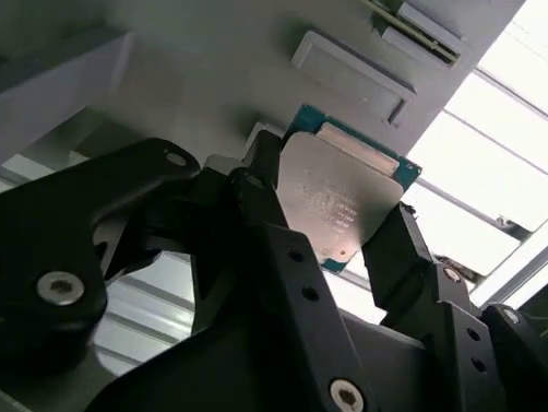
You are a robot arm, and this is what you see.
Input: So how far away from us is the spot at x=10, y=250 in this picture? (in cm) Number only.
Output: 7
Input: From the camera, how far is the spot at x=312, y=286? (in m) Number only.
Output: 0.08
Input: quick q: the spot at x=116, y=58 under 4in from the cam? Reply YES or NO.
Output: NO
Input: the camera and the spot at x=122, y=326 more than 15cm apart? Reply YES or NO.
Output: YES
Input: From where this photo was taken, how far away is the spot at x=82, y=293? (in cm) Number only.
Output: 6
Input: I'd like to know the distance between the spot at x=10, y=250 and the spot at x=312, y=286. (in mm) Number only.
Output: 49
